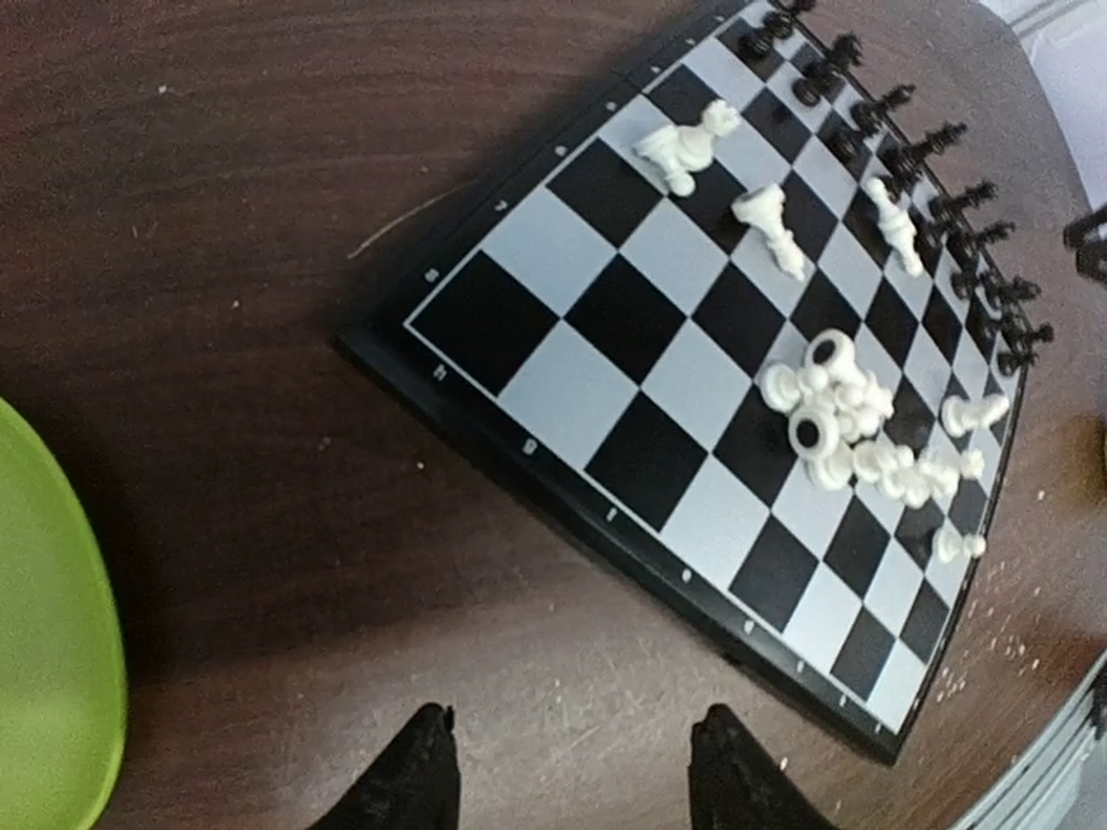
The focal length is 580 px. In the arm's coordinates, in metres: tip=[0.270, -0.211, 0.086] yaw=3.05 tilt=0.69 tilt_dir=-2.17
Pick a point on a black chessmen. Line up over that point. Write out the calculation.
Black chessmen: pixel (870, 116)
Where the gripper would land: (478, 650)
Error right in the picture: about 0.177 m
Error up in the picture: about 0.233 m
Picture right, in the arm's axes = (cos(yaw), sin(yaw)) = (cos(3.05), sin(3.05)) = (-0.996, 0.091)
Picture up, in the arm's axes = (-sin(yaw), cos(yaw)) = (-0.091, -0.996)
Move = error right * picture right + error up * picture up = 0.177 * (-0.996, 0.091) + 0.233 * (-0.091, -0.996) = (-0.197, -0.216) m
Goal = tip + move = (0.270, -0.211) + (-0.197, -0.216) = (0.073, -0.427) m
Length of the move = sqrt((-0.197)^2 + (-0.216)^2) = 0.292 m
Lined up before moving (within 0.02 m)? 0.292 >= 0.02, so no
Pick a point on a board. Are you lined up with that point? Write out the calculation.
Board: pixel (585, 332)
Where the gripper would land: (478, 650)
Error right in the picture: about 0.026 m
Error up in the picture: about 0.094 m
Picture right, in the arm's axes = (cos(yaw), sin(yaw)) = (cos(3.05), sin(3.05)) = (-0.996, 0.091)
Picture up, in the arm's axes = (-sin(yaw), cos(yaw)) = (-0.091, -0.996)
Move = error right * picture right + error up * picture up = 0.026 * (-0.996, 0.091) + 0.094 * (-0.091, -0.996) = (-0.034, -0.091) m
Goal = tip + move = (0.270, -0.211) + (-0.034, -0.091) = (0.236, -0.302) m
Length of the move = sqrt((-0.034)^2 + (-0.091)^2) = 0.097 m
Lined up (within 0.02 m)? 0.097 >= 0.02, so no
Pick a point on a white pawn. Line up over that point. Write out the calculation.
White pawn: pixel (962, 415)
Where the gripper would land: (478, 650)
Error right in the picture: about 0.210 m
Error up in the picture: about 0.083 m
Picture right, in the arm's axes = (cos(yaw), sin(yaw)) = (cos(3.05), sin(3.05)) = (-0.996, 0.091)
Picture up, in the arm's axes = (-sin(yaw), cos(yaw)) = (-0.091, -0.996)
Move = error right * picture right + error up * picture up = 0.210 * (-0.996, 0.091) + 0.083 * (-0.091, -0.996) = (-0.217, -0.064) m
Goal = tip + move = (0.270, -0.211) + (-0.217, -0.064) = (0.053, -0.275) m
Length of the move = sqrt((-0.217)^2 + (-0.064)^2) = 0.226 m
Lined up before moving (within 0.02 m)? 0.226 >= 0.02, so no
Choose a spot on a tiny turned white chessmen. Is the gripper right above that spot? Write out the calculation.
Tiny turned white chessmen: pixel (682, 151)
Where the gripper would land: (478, 650)
Error right in the picture: about 0.058 m
Error up in the picture: about 0.164 m
Picture right, in the arm's axes = (cos(yaw), sin(yaw)) = (cos(3.05), sin(3.05)) = (-0.996, 0.091)
Picture up, in the arm's axes = (-sin(yaw), cos(yaw)) = (-0.091, -0.996)
Move = error right * picture right + error up * picture up = 0.058 * (-0.996, 0.091) + 0.164 * (-0.091, -0.996) = (-0.073, -0.158) m
Goal = tip + move = (0.270, -0.211) + (-0.073, -0.158) = (0.197, -0.369) m
Length of the move = sqrt((-0.073)^2 + (-0.158)^2) = 0.174 m
Lined up (within 0.02 m)? 0.174 >= 0.02, so no
